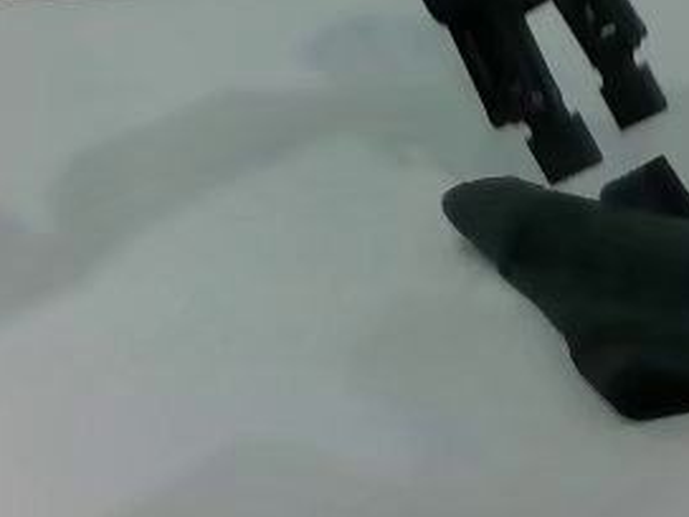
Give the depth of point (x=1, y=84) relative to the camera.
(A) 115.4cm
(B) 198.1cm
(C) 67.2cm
C
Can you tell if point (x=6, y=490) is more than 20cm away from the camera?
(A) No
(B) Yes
B
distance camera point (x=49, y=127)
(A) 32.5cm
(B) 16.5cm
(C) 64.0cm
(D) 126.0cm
C
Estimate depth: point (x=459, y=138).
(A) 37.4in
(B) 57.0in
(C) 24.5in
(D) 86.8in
C
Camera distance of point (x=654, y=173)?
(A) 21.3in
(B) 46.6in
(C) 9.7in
A
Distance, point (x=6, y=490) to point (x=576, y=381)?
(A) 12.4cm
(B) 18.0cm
B
